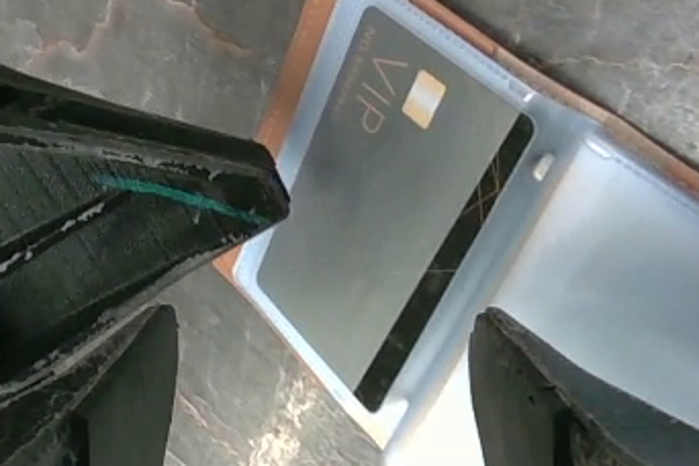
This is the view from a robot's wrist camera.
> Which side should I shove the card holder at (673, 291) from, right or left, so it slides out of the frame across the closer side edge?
left
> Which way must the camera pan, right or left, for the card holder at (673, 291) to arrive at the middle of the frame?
right
